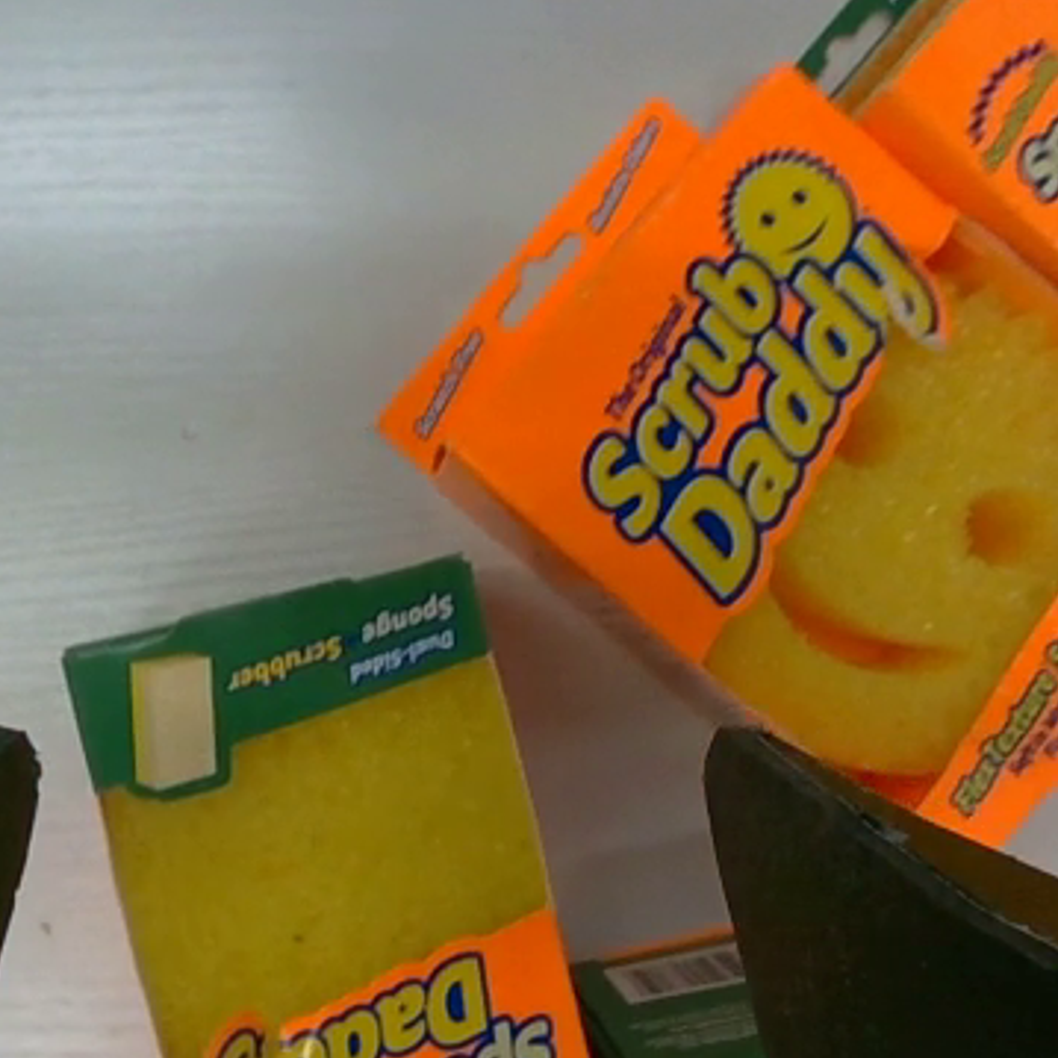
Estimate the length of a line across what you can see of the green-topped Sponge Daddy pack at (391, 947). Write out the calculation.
Physical size ~ 6.9 cm
Opposite edges: (148, 1009), (551, 908)
Apparent size = sqrt((551 - 148)**2 + (1009 - 908)**2) = 415 px
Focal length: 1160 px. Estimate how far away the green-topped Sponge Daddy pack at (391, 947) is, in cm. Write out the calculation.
Distance from the camera = focal length * physical size / apparent size = 1160 * 6.9 / 415 = 19.3 cm
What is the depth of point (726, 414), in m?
0.22
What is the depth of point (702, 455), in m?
0.22
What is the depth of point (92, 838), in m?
0.26
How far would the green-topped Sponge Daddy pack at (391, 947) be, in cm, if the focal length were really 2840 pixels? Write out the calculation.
Distance from the camera = focal length * physical size / apparent size = 2840 * 6.9 / 415 = 47.2 cm
